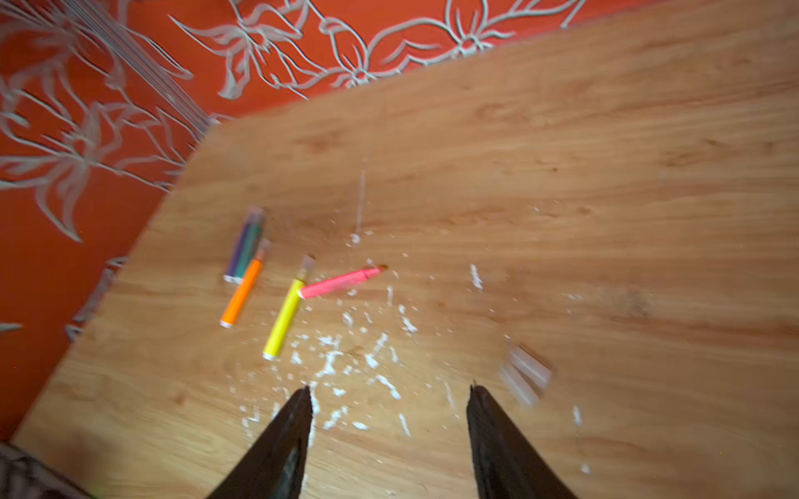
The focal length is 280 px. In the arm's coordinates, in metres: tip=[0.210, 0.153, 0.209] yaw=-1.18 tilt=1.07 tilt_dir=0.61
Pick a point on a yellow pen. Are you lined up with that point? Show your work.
Yellow pen: pixel (292, 300)
Where the gripper would land if lowered straight down: (469, 417)
Gap right in the picture ≈ -0.213 m
Gap up in the picture ≈ 0.131 m
Picture right, in the arm's axes = (cos(yaw), sin(yaw)) = (cos(-1.18), sin(-1.18)) = (0.381, -0.925)
Picture up, in the arm's axes = (-sin(yaw), cos(yaw)) = (0.925, 0.381)
Move = gap right * picture right + gap up * picture up = -0.213 * (0.381, -0.925) + 0.131 * (0.925, 0.381) = (0.040, 0.247) m
Goal = tip + move = (0.210, 0.153) + (0.040, 0.247) = (0.250, 0.400) m
Distance to move = sqrt(0.040^2 + 0.247^2) = 0.250 m
Lined up (within 0.02 m)? 0.250 >= 0.02, so no
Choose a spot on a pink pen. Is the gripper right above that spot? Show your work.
Pink pen: pixel (345, 281)
Where the gripper would land if lowered straight down: (469, 417)
Gap right in the picture ≈ -0.135 m
Gap up in the picture ≈ 0.145 m
Picture right, in the arm's axes = (cos(yaw), sin(yaw)) = (cos(-1.18), sin(-1.18)) = (0.381, -0.925)
Picture up, in the arm's axes = (-sin(yaw), cos(yaw)) = (0.925, 0.381)
Move = gap right * picture right + gap up * picture up = -0.135 * (0.381, -0.925) + 0.145 * (0.925, 0.381) = (0.083, 0.180) m
Goal = tip + move = (0.210, 0.153) + (0.083, 0.180) = (0.293, 0.333) m
Distance to move = sqrt(0.083^2 + 0.180^2) = 0.198 m
Lined up (within 0.02 m)? 0.198 >= 0.02, so no
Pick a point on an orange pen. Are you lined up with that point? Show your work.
Orange pen: pixel (256, 264)
Where the gripper would land if lowered straight down: (469, 417)
Gap right in the picture ≈ -0.297 m
Gap up in the picture ≈ 0.199 m
Picture right, in the arm's axes = (cos(yaw), sin(yaw)) = (cos(-1.18), sin(-1.18)) = (0.381, -0.925)
Picture up, in the arm's axes = (-sin(yaw), cos(yaw)) = (0.925, 0.381)
Move = gap right * picture right + gap up * picture up = -0.297 * (0.381, -0.925) + 0.199 * (0.925, 0.381) = (0.071, 0.351) m
Goal = tip + move = (0.210, 0.153) + (0.071, 0.351) = (0.281, 0.504) m
Distance to move = sqrt(0.071^2 + 0.351^2) = 0.358 m
Lined up (within 0.02 m)? 0.358 >= 0.02, so no
